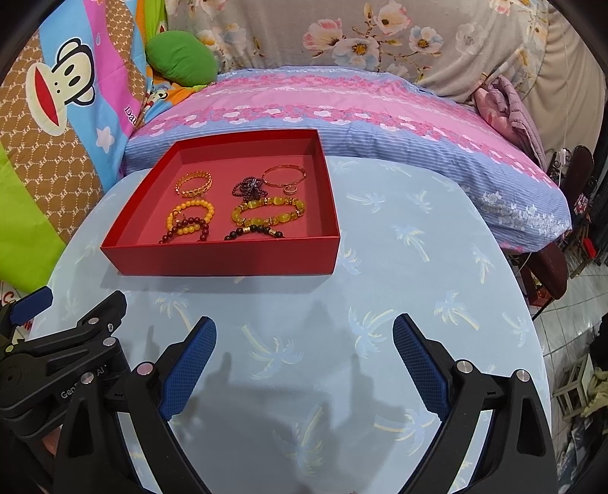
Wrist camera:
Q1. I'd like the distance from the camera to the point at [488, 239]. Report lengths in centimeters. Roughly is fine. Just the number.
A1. 26

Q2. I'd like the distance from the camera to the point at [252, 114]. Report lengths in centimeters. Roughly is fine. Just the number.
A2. 42

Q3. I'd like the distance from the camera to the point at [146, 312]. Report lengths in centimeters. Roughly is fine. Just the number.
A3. 19

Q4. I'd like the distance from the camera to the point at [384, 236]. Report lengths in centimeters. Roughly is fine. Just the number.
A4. 25

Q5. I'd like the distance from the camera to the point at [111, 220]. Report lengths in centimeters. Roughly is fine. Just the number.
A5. 27

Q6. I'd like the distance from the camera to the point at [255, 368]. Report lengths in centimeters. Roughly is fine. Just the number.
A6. 16

